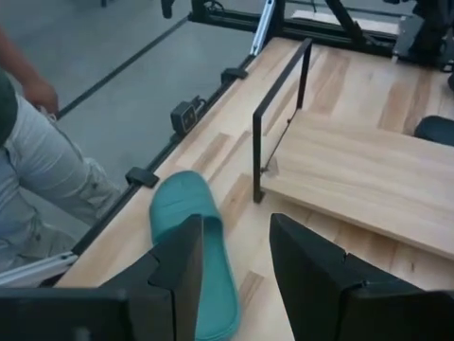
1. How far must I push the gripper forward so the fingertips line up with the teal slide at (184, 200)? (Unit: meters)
Roughly 0.308 m
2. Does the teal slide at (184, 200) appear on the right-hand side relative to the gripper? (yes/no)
No
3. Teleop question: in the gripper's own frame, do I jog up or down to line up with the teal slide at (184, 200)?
Down
